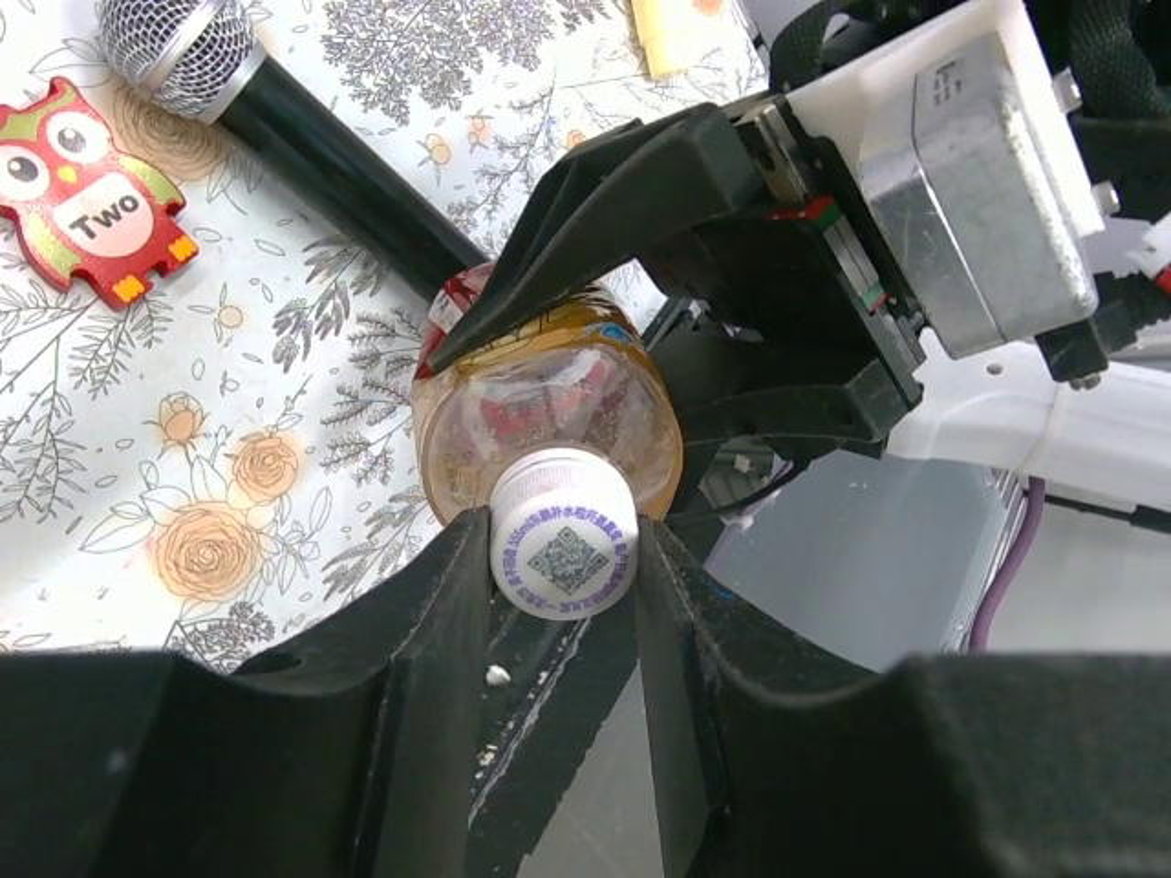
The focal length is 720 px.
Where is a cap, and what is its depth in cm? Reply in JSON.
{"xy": [562, 553], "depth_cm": 13.6}
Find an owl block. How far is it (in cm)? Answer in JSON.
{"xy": [92, 209], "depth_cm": 25.0}
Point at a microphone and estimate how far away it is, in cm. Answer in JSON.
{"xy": [193, 55], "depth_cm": 24.4}
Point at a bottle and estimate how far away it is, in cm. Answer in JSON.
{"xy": [551, 428], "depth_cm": 16.2}
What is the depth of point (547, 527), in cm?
13.3
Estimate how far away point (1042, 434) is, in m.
0.330
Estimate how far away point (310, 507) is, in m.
0.321
